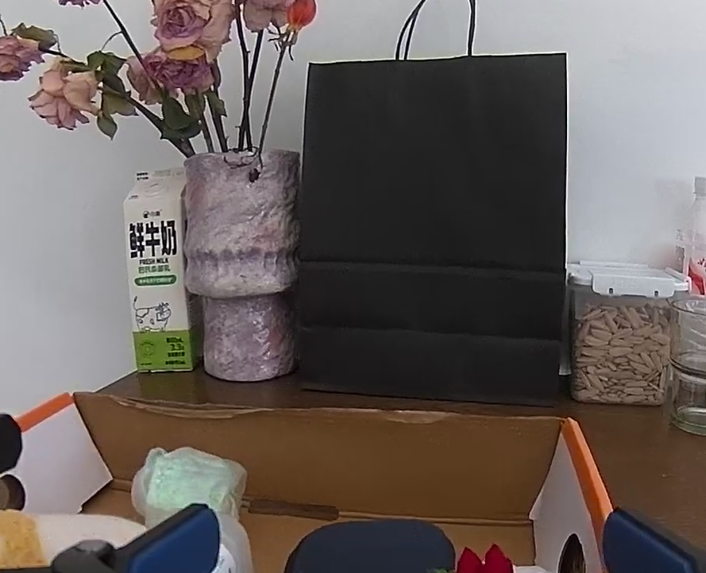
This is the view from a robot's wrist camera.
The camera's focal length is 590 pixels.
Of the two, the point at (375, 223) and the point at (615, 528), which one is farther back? The point at (375, 223).
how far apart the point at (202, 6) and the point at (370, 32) 0.230 m.
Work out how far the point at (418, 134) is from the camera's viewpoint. 0.553 m.
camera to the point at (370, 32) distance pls 0.650 m.
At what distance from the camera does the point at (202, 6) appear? 0.484 m.
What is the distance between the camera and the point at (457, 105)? 0.538 m.
